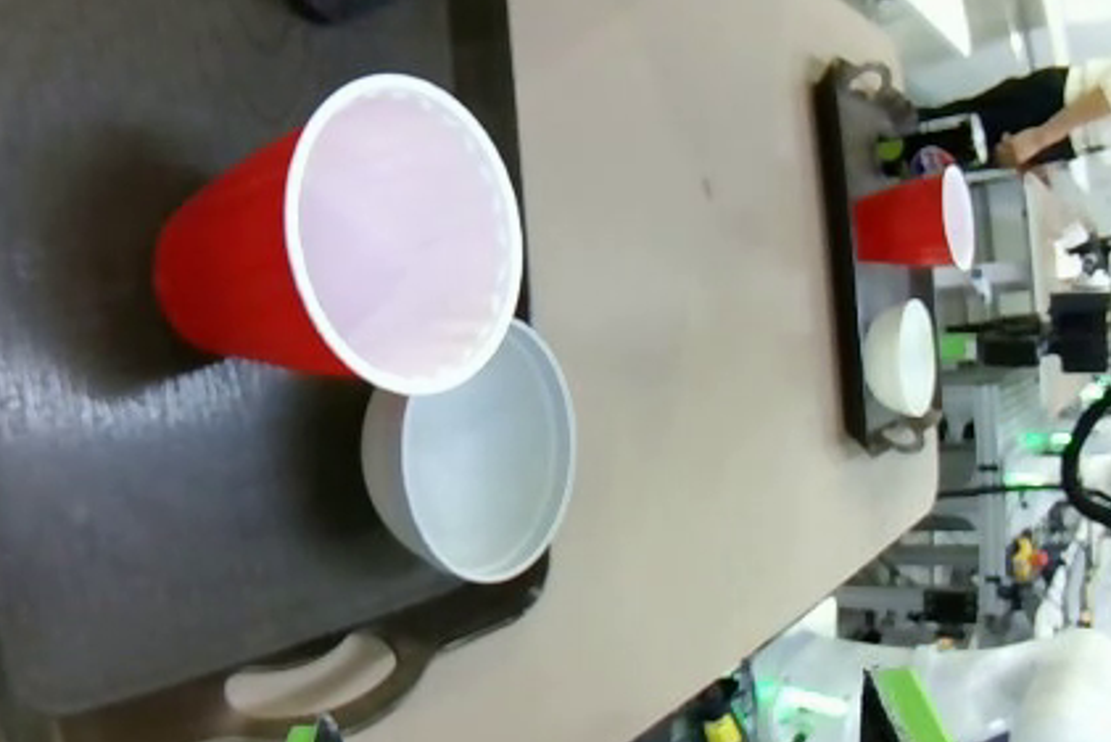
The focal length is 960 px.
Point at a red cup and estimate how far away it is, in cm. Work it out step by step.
Pixel: (911, 225)
Edges: (913, 180), (913, 265)
Size in pixels = 265 - 180 = 85 px
Real size: about 8.3 cm
Depth = focal length * real size / size in pixels = 960 * 8.3 / 85 = 93.7 cm
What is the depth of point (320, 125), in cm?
26.9
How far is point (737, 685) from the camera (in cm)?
96.4
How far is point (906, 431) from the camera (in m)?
0.98
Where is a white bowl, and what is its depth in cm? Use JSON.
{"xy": [471, 463], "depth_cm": 44.6}
